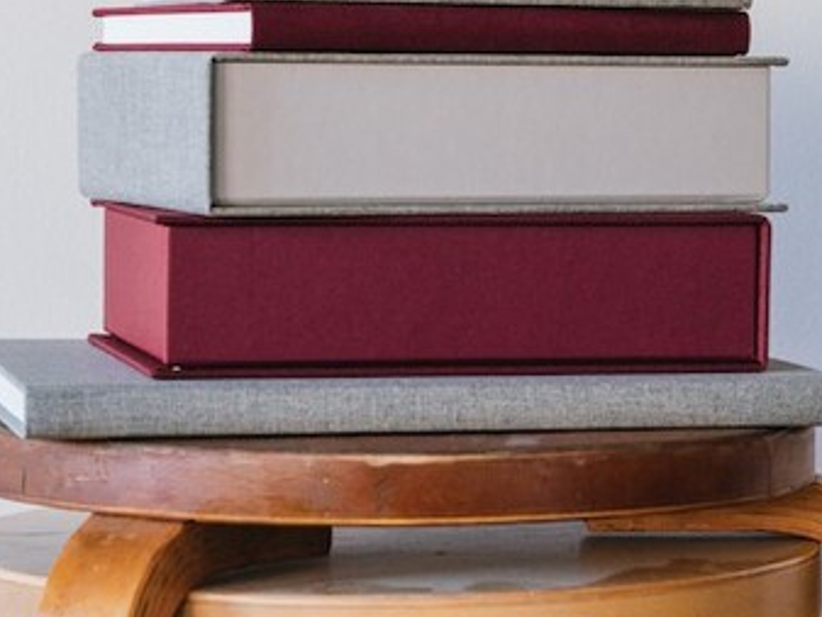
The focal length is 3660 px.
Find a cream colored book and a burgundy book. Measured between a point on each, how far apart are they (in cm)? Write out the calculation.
Cream colored book: at (423, 135), depth ≈ 138.8 cm
Burgundy book: at (435, 293), depth ≈ 139.1 cm
Offset across the image ≈ 6.1 cm
Depth offset = 139.1 − 138.8 = 0.3 cm
Total distance = √(offset across the image² + depth offset²) = √(6.1² + 0.3²) = 6.1 cm
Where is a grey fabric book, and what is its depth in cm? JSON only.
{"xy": [376, 406], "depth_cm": 134.2}
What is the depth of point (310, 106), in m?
1.37
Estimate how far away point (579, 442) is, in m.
1.34
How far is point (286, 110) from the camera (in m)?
1.37
